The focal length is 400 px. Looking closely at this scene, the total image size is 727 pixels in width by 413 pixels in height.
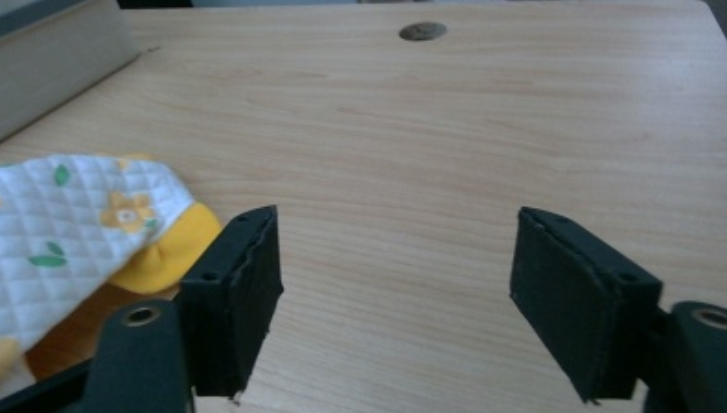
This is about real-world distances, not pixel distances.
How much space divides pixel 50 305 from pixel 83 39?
359 millimetres

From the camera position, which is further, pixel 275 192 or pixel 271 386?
pixel 275 192

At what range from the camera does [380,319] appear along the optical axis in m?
0.180

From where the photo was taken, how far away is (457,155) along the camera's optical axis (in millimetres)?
257

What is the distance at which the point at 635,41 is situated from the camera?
13.07 inches

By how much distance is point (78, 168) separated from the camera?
8.26 inches

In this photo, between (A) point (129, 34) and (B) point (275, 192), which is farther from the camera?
(A) point (129, 34)

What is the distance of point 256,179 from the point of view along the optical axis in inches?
10.62

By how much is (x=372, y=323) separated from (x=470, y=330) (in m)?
0.042

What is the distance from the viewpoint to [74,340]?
193 millimetres

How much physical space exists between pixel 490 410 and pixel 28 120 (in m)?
0.465

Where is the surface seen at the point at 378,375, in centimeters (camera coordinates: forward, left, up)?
(16.1, -0.6, -6.8)

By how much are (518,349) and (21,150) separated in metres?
0.426

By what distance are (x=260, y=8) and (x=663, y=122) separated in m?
0.503

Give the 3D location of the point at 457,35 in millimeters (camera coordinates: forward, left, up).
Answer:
(390, -92, 166)

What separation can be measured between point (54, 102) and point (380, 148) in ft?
1.150

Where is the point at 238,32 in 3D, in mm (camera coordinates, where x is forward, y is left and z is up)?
(493, 155, 215)

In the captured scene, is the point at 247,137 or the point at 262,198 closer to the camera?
the point at 262,198

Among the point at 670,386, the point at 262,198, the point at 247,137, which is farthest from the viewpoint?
the point at 247,137

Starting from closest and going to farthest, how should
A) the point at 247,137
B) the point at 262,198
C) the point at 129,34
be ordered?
the point at 262,198, the point at 247,137, the point at 129,34

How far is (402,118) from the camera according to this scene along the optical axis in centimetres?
29.7

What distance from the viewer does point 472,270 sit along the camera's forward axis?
191 mm

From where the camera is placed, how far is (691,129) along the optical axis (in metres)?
0.242
